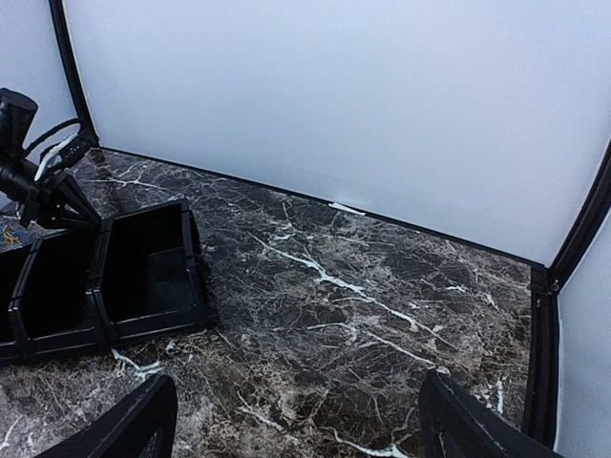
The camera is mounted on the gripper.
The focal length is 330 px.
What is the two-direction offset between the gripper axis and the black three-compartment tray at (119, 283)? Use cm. The gripper should go 22.7 cm left and 13.5 cm down.
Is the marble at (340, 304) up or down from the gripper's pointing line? For pointing at the marble at (340, 304), the required vertical shift in the gripper's frame is down.
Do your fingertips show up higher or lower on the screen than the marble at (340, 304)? In the frame, the fingertips appear lower than the marble at (340, 304).
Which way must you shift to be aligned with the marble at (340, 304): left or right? Pretty sure it's right.
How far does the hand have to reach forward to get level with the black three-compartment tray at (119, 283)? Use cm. 24.3 cm along the approach axis.
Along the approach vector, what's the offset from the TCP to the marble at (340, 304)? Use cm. Roughly 24.3 cm.
